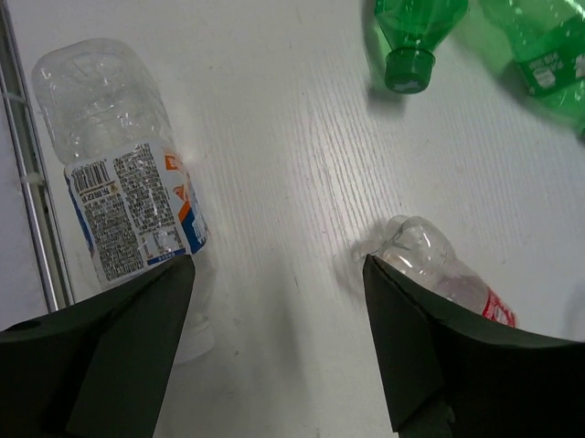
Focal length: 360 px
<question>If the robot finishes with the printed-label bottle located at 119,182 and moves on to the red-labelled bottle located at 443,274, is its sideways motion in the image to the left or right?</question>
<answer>Right</answer>
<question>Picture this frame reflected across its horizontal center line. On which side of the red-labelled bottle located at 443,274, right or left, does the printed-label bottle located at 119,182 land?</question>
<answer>Left</answer>
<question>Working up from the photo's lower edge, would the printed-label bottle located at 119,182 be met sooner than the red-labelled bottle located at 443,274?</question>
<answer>No</answer>
